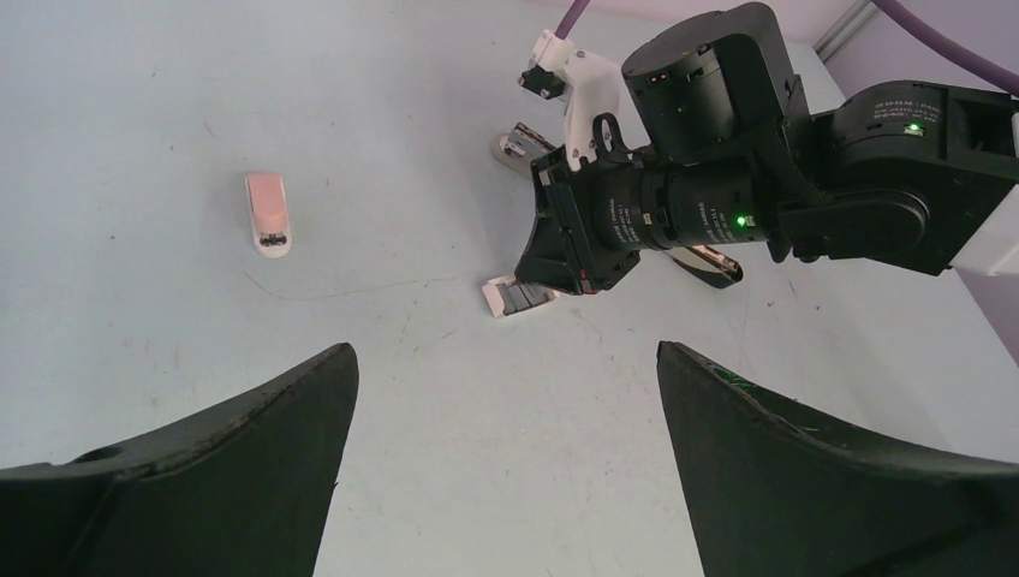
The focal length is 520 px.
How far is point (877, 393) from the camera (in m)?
0.553
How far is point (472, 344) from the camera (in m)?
0.426
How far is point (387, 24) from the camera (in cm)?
55.8
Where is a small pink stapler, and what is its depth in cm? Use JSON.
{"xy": [267, 195], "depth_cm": 38.4}
